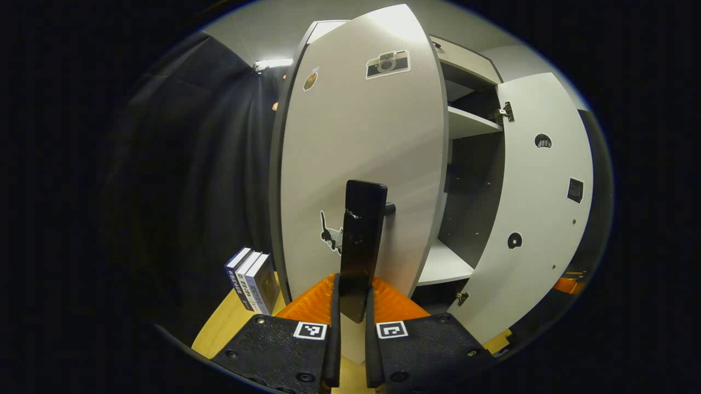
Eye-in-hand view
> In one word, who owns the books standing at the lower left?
Unknown
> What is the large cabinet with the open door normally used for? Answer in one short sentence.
It is normally used for storing things such as clothes or household items.
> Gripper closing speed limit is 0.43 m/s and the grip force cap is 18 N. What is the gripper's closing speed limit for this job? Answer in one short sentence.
The closing speed limit is 0.43 m/s.
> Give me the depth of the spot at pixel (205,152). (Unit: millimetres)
569 millimetres
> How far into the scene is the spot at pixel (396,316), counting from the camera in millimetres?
74 millimetres
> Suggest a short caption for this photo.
Gripper in front of an open cabinet
